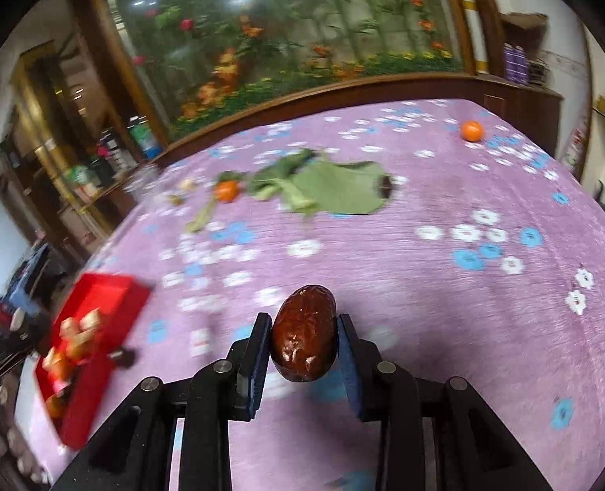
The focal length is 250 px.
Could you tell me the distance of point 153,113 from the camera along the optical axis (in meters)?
1.129

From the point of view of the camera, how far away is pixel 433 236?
7.46 inches

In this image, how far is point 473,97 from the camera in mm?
865

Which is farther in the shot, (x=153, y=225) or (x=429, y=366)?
(x=153, y=225)

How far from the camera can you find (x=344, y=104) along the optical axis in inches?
41.01

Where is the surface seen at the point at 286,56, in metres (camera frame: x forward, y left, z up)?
(0.963, 0.076, 0.958)

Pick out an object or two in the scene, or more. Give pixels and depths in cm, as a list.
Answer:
- purple flowered tablecloth (484, 301): 13.4 cm

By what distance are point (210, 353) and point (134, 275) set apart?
223 mm

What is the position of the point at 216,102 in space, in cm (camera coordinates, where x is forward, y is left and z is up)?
(111.8, 46.8, 78.9)

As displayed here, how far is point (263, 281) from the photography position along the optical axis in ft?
0.698

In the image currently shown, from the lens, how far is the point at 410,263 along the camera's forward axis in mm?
180

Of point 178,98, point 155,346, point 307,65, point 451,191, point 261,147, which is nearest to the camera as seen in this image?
point 155,346

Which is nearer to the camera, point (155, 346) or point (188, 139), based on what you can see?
point (155, 346)

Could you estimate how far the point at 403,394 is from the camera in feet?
0.196

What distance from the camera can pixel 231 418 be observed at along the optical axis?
6.3cm

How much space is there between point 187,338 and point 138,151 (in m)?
1.635

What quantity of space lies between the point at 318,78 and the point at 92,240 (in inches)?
89.74

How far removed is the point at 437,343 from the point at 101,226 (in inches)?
94.42
